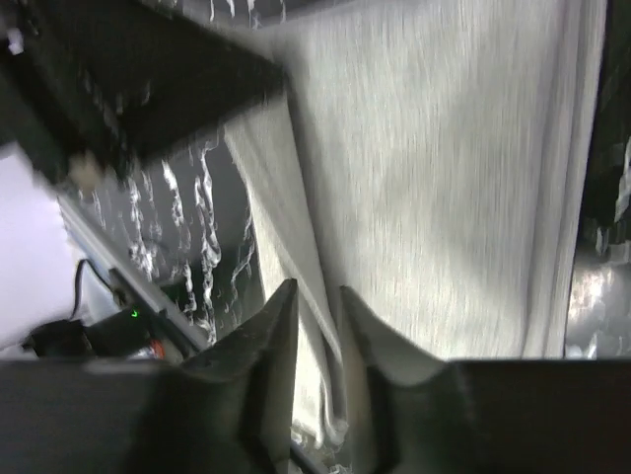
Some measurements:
checking depth order, the spot at (179, 268) or the spot at (444, 209) nearer the camera?
A) the spot at (179, 268)
B) the spot at (444, 209)
Answer: B) the spot at (444, 209)
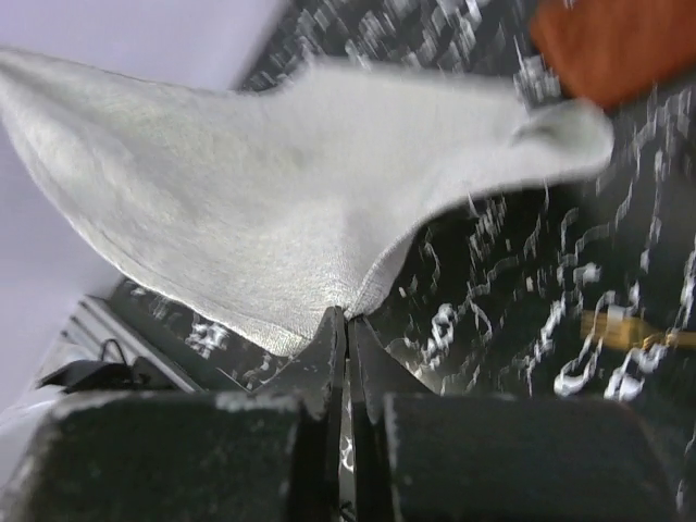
checking depth order, the spot at (96, 63) or the spot at (595, 375) nearer the camera?
A) the spot at (96, 63)
B) the spot at (595, 375)
Answer: B) the spot at (595, 375)
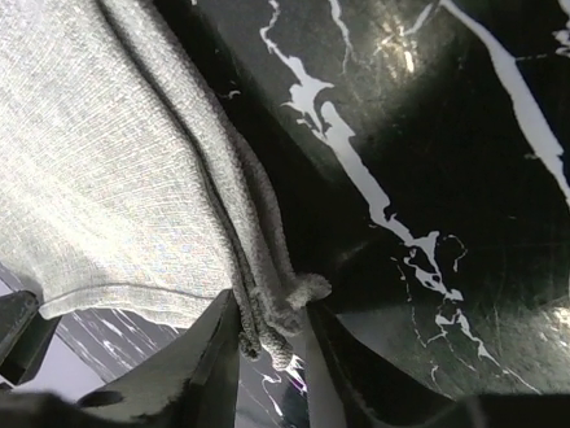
checking depth order, the spot at (55, 262) or the spot at (459, 108) nearer the camera?
A) the spot at (55, 262)
B) the spot at (459, 108)
Answer: B) the spot at (459, 108)
